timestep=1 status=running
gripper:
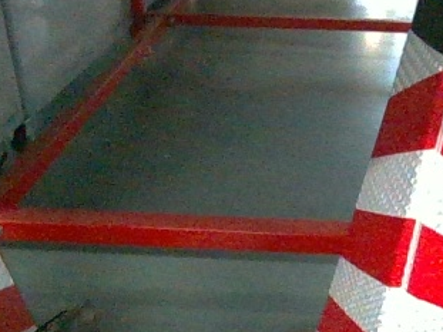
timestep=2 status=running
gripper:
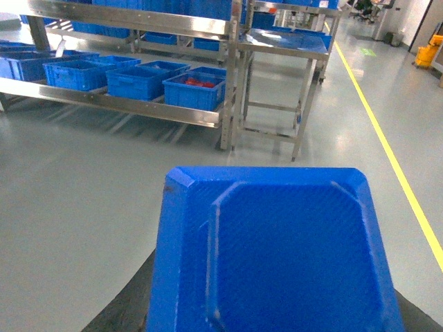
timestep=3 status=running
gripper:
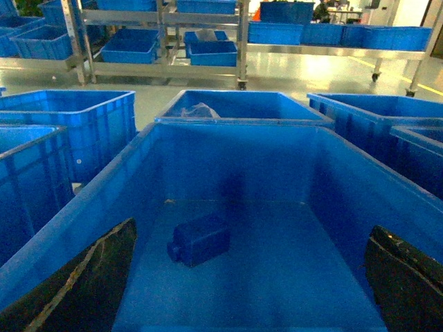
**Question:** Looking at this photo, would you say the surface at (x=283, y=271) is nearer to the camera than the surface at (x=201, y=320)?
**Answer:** No

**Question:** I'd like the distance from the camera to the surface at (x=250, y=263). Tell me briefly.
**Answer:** Looks like 15.8 inches.

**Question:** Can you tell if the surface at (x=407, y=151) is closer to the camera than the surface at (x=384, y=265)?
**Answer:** No

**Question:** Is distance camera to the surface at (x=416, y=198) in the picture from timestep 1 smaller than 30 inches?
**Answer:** Yes

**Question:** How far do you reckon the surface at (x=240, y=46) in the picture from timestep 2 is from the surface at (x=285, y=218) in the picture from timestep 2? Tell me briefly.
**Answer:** About 71.6 inches, straight-line.

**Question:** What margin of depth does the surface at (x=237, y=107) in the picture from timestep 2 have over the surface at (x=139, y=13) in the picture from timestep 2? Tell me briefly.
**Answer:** The surface at (x=237, y=107) in the picture from timestep 2 is 15.9 inches farther back.

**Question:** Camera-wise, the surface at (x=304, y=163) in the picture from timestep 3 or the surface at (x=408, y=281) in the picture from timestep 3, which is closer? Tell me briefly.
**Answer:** That's the surface at (x=408, y=281) in the picture from timestep 3.

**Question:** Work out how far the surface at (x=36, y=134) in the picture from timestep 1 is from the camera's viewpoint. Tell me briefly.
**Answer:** It's about 57.8 inches away.

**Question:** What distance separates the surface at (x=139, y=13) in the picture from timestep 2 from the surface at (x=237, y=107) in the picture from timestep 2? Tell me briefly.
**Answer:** Somewhere around 32.3 inches.

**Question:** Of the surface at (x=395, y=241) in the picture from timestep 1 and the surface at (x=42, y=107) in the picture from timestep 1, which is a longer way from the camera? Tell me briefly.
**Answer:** The farther one is the surface at (x=42, y=107) in the picture from timestep 1.

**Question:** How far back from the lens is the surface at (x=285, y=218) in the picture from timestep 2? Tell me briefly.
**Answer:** 2.5 inches from the camera.

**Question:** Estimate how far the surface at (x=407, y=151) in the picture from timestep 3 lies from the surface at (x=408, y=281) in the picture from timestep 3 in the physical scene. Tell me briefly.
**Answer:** Straight line: 19.3 inches.

